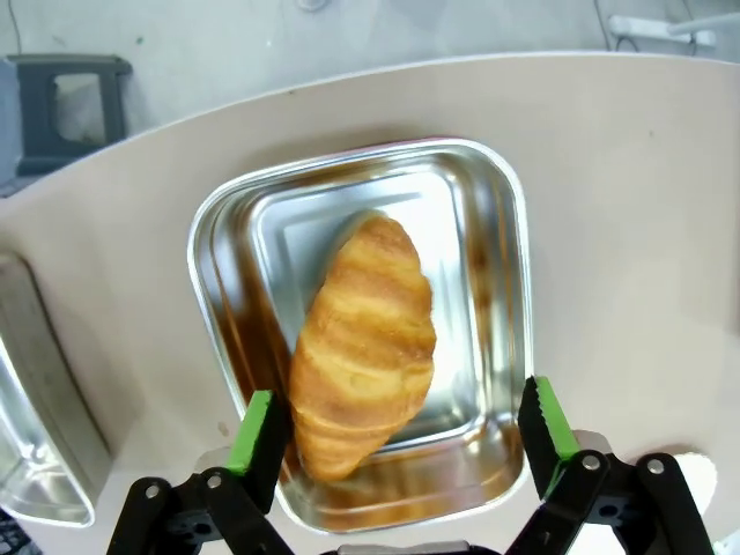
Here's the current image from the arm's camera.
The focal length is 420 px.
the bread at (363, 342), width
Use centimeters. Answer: 6.3 centimeters.
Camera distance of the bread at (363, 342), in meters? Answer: 0.175 meters.
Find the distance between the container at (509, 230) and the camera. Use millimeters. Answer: 158 millimeters.
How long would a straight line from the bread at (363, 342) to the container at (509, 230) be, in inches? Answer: 3.0 inches.
